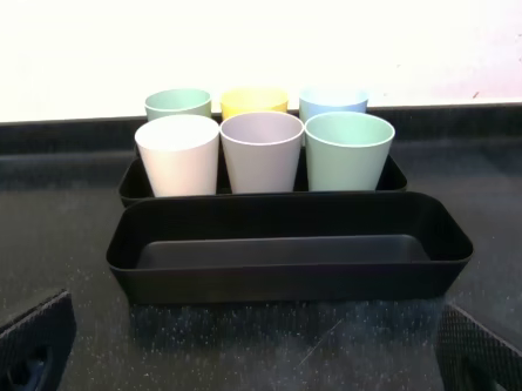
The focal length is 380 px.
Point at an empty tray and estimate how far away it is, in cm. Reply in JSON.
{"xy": [290, 271], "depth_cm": 27.6}
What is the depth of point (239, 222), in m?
0.35
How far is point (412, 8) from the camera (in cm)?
47.8
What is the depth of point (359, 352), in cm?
25.7
